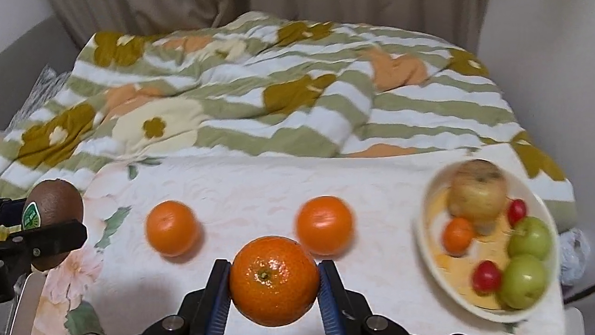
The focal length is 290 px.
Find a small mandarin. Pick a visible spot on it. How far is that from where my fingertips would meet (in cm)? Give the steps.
Where the fingertips would meet: pixel (274, 276), depth ≈ 12.9 cm
Small mandarin: pixel (273, 280), depth ≈ 10.3 cm
Forward = object depth - fingertip depth = 10.3 - 12.9 = -2.6 cm
Right of the fingertips ≈ -0.1 cm
Down from the fingertips ≈ -0.6 cm
Straight-line distance = √(forward² + right² + down²) = √((-2.6)² + (-0.1)² + (-0.6)²) = 2.7 cm
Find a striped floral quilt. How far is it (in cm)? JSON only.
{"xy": [272, 99], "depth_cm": 70.0}
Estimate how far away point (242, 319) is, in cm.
25.0
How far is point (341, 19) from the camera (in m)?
1.136
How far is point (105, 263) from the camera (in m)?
0.301
